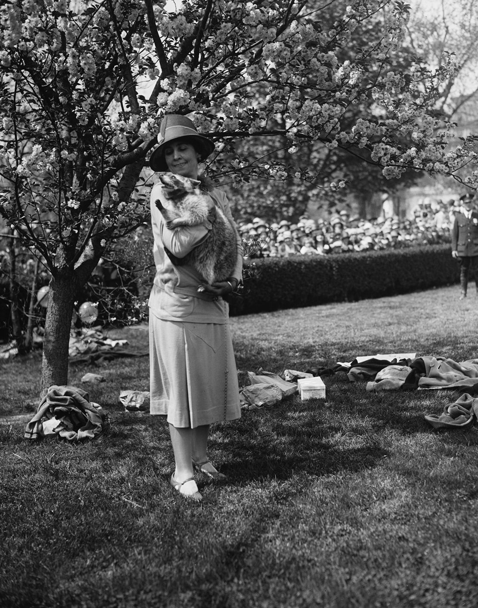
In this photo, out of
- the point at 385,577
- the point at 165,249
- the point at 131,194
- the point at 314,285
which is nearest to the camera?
the point at 385,577

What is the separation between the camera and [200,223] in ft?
11.6

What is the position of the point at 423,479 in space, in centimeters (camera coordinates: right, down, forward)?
(101, 96, 362)

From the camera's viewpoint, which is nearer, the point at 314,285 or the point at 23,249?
the point at 23,249

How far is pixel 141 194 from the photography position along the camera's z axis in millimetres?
5637

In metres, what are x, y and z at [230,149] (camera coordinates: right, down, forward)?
(-0.08, -1.38, 5.91)

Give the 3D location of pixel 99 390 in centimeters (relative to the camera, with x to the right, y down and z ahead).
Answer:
(-143, 88, 676)

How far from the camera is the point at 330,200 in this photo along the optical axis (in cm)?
2742

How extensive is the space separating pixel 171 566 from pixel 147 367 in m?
5.20

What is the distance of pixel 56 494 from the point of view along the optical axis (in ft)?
12.7

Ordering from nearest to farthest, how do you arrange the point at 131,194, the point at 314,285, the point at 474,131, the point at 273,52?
the point at 273,52
the point at 131,194
the point at 314,285
the point at 474,131

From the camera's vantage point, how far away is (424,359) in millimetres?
5887

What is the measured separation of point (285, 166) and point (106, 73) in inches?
68.4

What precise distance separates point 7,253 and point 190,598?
8143 millimetres

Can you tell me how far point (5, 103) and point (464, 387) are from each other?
4.19 meters

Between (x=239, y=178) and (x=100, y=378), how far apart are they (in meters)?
2.83

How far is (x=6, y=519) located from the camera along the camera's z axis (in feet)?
11.5

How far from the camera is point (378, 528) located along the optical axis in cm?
307

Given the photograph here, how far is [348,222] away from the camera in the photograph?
21375mm

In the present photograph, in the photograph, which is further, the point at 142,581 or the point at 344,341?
the point at 344,341

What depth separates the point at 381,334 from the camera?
9227mm

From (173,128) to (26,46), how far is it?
1585 millimetres

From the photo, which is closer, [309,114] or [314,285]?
[309,114]
